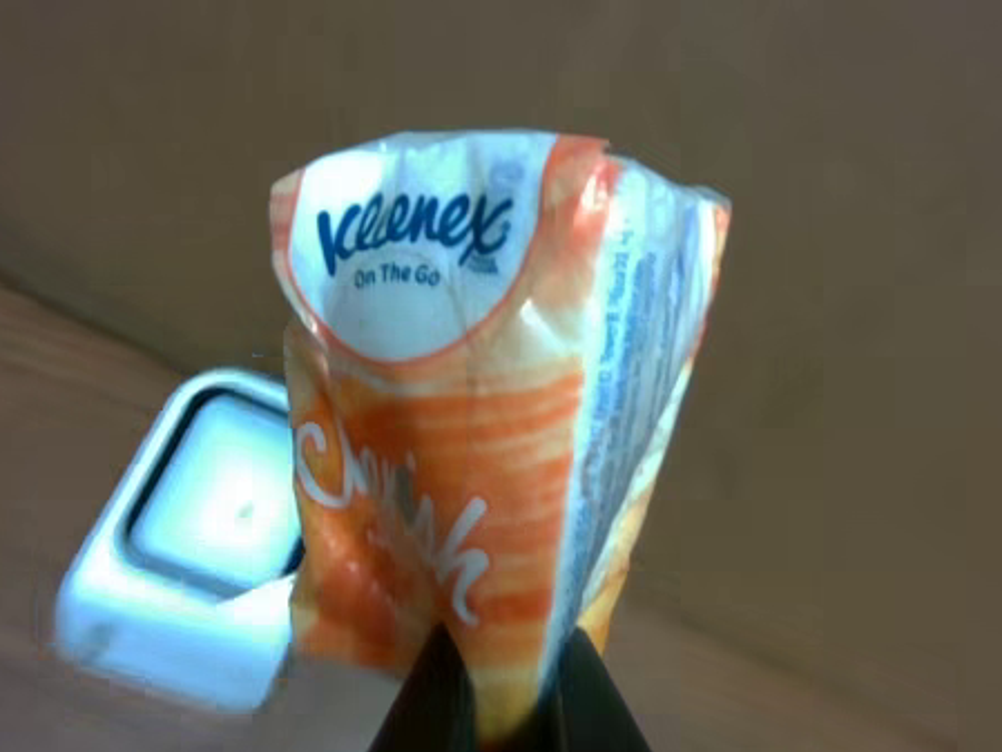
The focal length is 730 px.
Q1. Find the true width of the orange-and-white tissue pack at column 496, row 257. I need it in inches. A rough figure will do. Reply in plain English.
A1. To grasp the orange-and-white tissue pack at column 496, row 257, the gripper must open about 2 in.

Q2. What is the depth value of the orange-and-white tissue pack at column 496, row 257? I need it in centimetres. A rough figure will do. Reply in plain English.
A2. From the lens, the orange-and-white tissue pack at column 496, row 257 is about 8 cm away.

